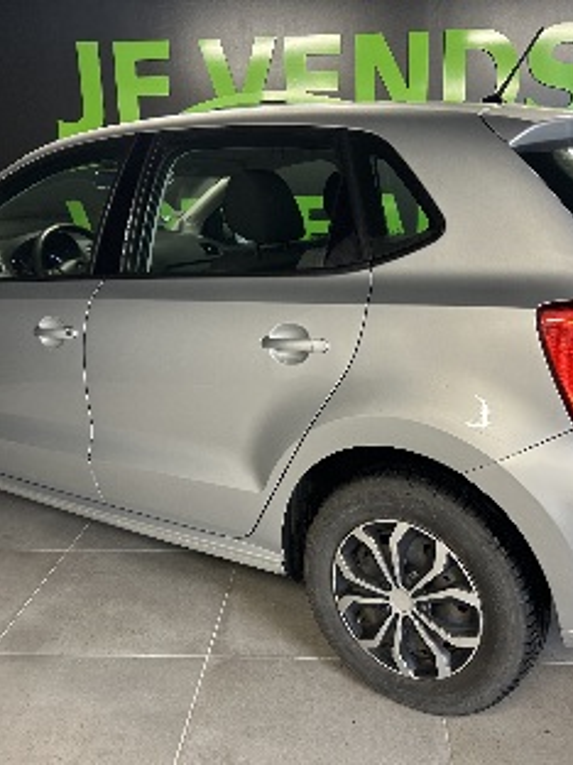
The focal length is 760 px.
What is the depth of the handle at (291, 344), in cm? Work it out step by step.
Endpoints: (274, 327), (325, 354)
Physical size ≈ 13.2 cm
Size in the image = √((325 - 274)² + (354 - 327)²) = 58 px
Distance = focal length · physical size / size in the image = 760 · 13.2 / 58 = 173.0 cm
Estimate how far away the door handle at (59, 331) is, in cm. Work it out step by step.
Endpoints: (38, 320), (76, 339)
Physical size ≈ 12.3 cm
Size in the image = √((76 - 38)² + (339 - 320)²) = 42 px
Distance = focal length · physical size / size in the image = 760 · 12.3 / 42 = 222.6 cm
